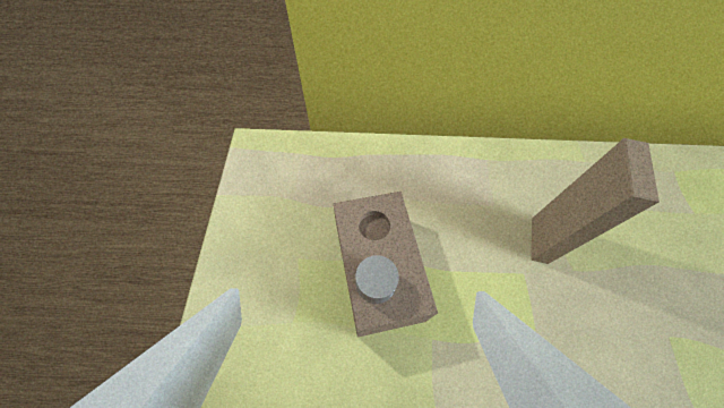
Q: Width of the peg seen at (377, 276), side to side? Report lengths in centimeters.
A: 2.9 cm
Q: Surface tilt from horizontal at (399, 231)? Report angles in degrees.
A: 0 degrees
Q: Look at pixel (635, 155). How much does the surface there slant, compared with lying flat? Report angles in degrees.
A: 0 degrees
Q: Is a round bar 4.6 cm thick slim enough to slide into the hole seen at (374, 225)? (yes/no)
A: no
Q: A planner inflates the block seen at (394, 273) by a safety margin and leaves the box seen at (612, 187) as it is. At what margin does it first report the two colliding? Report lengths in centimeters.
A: 10.8 cm
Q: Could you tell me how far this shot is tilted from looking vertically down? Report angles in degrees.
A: 27 degrees
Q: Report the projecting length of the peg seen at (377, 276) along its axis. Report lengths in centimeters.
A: 2.0 cm
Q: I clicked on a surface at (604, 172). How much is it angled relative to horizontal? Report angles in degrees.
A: 90 degrees
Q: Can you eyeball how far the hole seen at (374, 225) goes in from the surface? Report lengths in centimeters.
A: 0.8 cm
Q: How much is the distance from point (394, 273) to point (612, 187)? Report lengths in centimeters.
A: 14.7 cm
